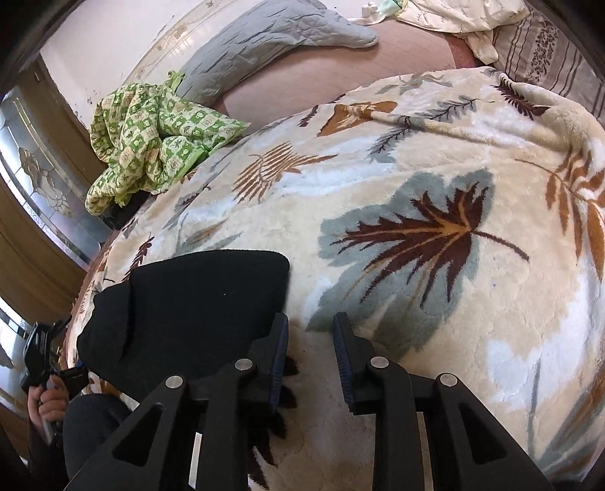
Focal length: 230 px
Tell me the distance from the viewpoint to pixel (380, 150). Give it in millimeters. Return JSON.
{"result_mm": 222}
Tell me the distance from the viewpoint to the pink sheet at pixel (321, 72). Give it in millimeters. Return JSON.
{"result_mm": 436}
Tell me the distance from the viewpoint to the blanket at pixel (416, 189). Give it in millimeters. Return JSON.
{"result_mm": 165}
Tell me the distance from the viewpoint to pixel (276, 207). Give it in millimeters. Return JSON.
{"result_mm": 229}
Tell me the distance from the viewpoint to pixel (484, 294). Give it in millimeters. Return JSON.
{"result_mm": 96}
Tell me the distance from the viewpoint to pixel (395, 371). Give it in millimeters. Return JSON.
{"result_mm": 71}
